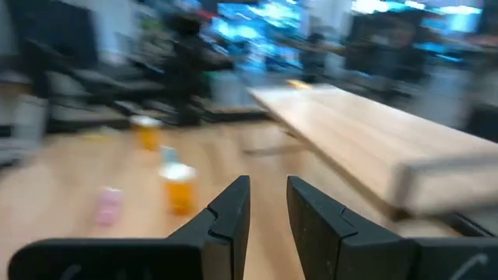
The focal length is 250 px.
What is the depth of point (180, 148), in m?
0.576
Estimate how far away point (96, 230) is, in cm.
33.9
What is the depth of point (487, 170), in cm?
21.4
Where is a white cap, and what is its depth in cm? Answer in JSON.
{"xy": [177, 172], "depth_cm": 35.7}
